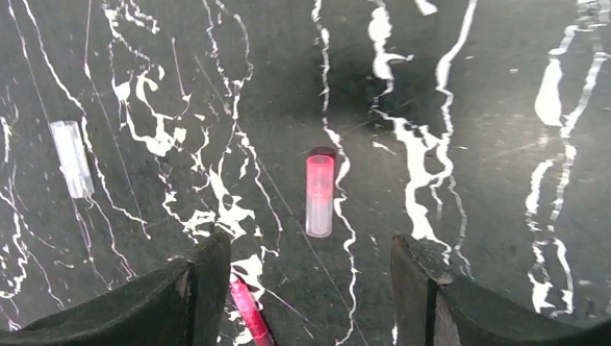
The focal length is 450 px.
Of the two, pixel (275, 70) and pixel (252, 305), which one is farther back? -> pixel (252, 305)
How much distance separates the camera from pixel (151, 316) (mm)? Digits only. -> 83
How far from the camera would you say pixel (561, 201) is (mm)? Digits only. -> 195
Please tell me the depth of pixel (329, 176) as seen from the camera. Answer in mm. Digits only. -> 215
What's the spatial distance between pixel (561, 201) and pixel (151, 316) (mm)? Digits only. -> 182
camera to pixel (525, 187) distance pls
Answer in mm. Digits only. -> 196
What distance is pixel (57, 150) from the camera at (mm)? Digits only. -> 243
